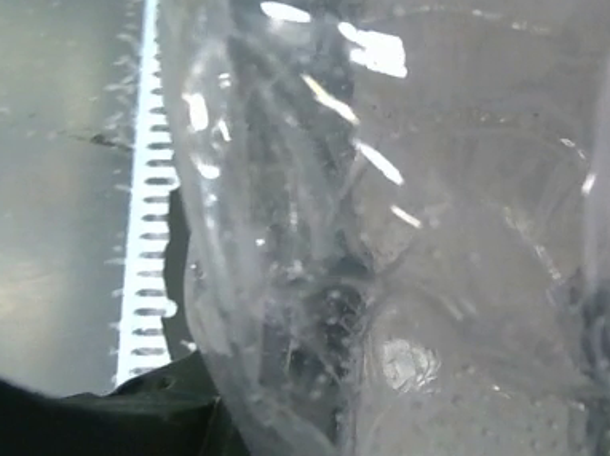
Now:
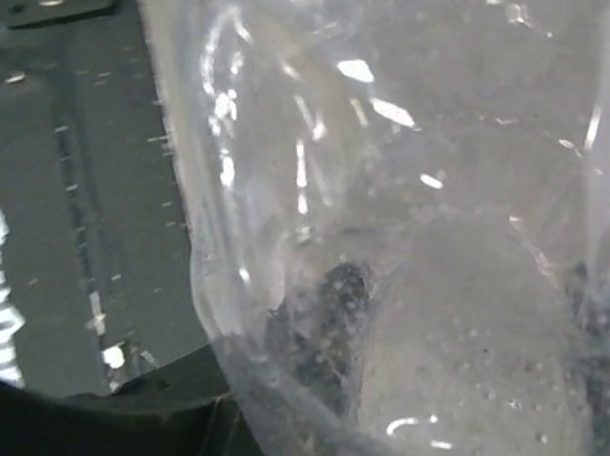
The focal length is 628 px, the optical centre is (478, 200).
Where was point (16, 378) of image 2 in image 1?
[164, 232]
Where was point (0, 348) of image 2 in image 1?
[158, 201]
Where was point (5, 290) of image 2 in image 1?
[174, 150]
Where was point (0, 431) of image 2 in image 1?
on the gripper
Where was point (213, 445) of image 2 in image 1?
on the gripper
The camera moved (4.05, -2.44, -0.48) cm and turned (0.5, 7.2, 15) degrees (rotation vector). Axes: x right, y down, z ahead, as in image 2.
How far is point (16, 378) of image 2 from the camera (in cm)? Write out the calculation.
Match in image 1: (164, 232)
Lens distortion: too large to triangulate
Estimated depth ≈ 34.2 cm
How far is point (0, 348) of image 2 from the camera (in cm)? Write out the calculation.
Match in image 1: (158, 201)
Lens distortion: too large to triangulate
Estimated depth ≈ 34.4 cm
